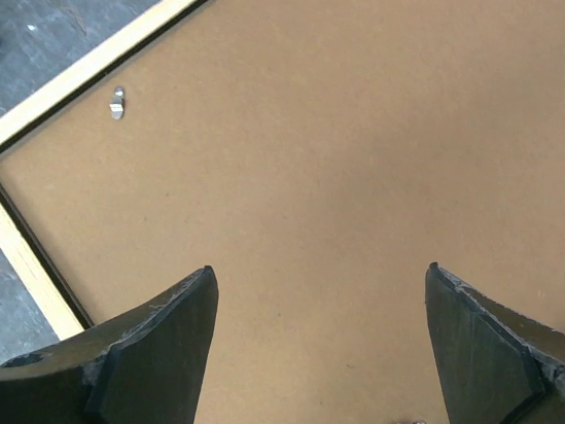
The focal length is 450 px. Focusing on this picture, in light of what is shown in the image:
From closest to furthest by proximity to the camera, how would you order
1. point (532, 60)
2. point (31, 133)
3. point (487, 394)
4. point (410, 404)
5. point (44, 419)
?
point (44, 419)
point (487, 394)
point (410, 404)
point (532, 60)
point (31, 133)

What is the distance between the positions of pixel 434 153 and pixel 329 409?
0.539 ft

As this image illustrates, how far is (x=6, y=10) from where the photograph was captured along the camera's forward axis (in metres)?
0.343

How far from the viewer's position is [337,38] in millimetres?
291

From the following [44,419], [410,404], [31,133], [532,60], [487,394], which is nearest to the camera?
[44,419]

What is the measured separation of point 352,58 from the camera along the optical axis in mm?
287

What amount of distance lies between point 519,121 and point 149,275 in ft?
0.810

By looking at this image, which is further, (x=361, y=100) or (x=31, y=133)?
(x=31, y=133)

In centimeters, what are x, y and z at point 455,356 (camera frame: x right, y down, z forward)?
(4.5, 3.8, 11.0)

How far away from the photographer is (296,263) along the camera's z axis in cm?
26.7

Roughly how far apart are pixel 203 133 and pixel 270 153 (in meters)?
0.046

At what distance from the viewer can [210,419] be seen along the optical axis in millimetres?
258

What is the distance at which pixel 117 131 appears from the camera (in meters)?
0.300

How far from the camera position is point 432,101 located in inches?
10.81

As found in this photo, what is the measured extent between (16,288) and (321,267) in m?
0.199

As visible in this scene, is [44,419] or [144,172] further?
[144,172]

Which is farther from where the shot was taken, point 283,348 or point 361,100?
point 361,100

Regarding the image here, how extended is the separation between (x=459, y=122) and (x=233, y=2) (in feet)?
0.558

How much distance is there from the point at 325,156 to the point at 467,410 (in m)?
0.196

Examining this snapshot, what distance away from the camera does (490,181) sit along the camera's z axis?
260 mm

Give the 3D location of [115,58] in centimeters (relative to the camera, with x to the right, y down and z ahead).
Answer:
(-10.7, -9.9, 30.1)

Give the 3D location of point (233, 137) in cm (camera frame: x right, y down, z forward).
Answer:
(-3.0, -4.7, 28.8)

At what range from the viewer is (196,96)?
29.7 cm
